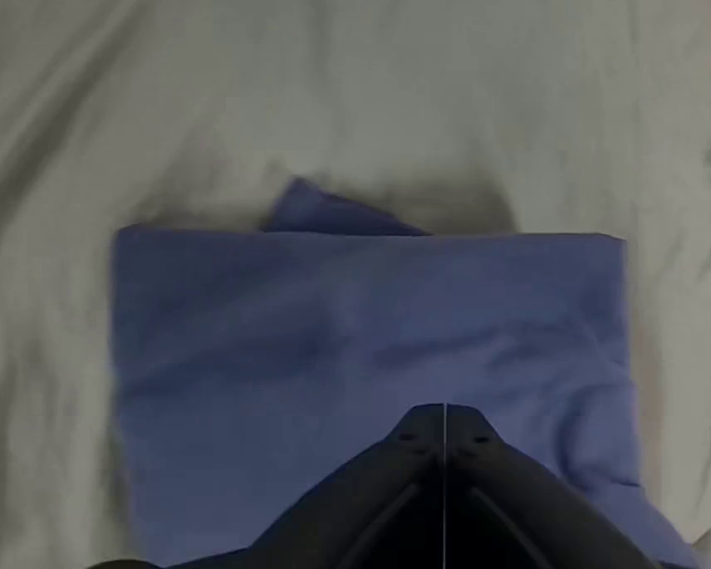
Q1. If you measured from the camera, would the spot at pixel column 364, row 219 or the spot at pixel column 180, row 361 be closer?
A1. The spot at pixel column 180, row 361

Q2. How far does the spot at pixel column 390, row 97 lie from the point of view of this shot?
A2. About 22.4 cm

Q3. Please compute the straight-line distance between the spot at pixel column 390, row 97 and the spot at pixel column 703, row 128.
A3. About 37.8 cm

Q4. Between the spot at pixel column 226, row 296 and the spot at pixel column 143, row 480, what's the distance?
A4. About 7.9 cm

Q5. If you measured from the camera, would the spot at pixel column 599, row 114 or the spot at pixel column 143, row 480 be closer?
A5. The spot at pixel column 143, row 480

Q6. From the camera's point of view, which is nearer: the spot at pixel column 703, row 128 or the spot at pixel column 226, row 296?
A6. The spot at pixel column 226, row 296

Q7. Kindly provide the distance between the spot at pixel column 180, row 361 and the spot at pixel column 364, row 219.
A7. About 9.7 cm

